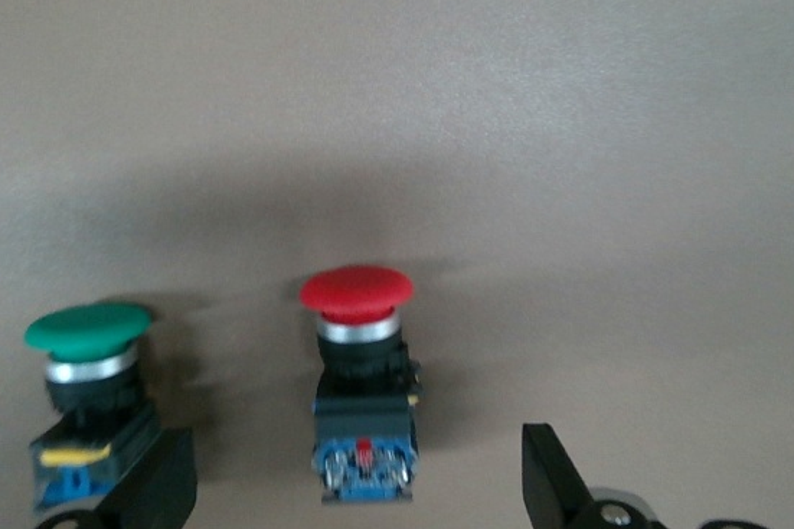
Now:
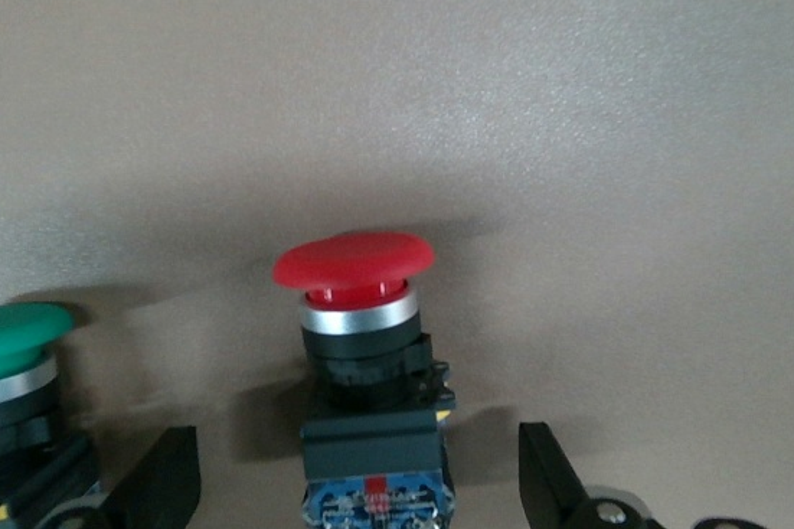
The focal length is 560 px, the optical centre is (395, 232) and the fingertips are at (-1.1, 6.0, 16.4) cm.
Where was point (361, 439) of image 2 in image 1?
[355, 413]
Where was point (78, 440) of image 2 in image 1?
[150, 405]
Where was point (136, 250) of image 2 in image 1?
[196, 267]
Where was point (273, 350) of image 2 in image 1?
[293, 346]
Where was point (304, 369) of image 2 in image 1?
[315, 361]
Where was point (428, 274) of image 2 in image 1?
[409, 299]
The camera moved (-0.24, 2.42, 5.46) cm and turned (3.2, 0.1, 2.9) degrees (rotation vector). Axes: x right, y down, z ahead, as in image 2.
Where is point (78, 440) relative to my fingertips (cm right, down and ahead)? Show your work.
Match in image 1: (150, 405)
Lens distortion: small
With the camera's turn undone = (150, 405) rotated by (-3.2, -0.1, -2.9) degrees = (154, 453)
Disparity in x = 154 - 78 = 76 px
Pixels from centre = 154 - 395 = -241 px
Depth = (focal length · move right - pixels from centre · move ahead) / disparity = (560 · (-0.24) - (-241) · 5.46) / 76 = (-134.4 - (-1315.86)) / 76 = 1181.46 / 76 = 15.5 cm
Right of the camera = (x - centre x) · depth / focal length = (78 - 395) · 15.5 / 560 = -8.8 cm
Down from the camera = (y - centre y) · depth / focal length = (440 - 232) · 15.5 / 560 = 5.8 cm
From the fingertips = (right, down, depth) - fingertips = (-8.8, 5.8, 15.5) - (-1.1, 6.0, 16.4) = (-7.7, -0.2, -0.9) cm
Would closing now pinch that exact spot? no
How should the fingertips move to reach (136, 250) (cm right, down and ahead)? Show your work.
Match in image 1: (196, 267)
Lens distortion: small
With the camera's turn undone = (196, 267) rotated by (-3.2, -0.1, -2.9) degrees = (197, 309)
Disparity in x = 197 - 136 = 61 px
Pixels from centre = 197 - 395 = -198 px
Depth = (focal length · move right - pixels from centre · move ahead) / disparity = (560 · (-0.24) - (-198) · 5.46) / 61 = (-134.4 - (-1081.08)) / 61 = 946.68 / 61 = 15.5 cm
Right of the camera = (x - centre x) · depth / focal length = (136 - 395) · 15.5 / 560 = -7.2 cm
Down from the camera = (y - centre y) · depth / focal length = (250 - 232) · 15.5 / 560 = 0.5 cm
From the fingertips = (right, down, depth) - fingertips = (-7.2, 0.5, 15.5) - (-1.1, 6.0, 16.4) = (-6.1, -5.5, -0.9) cm
Would closing now pinch that exact spot? no
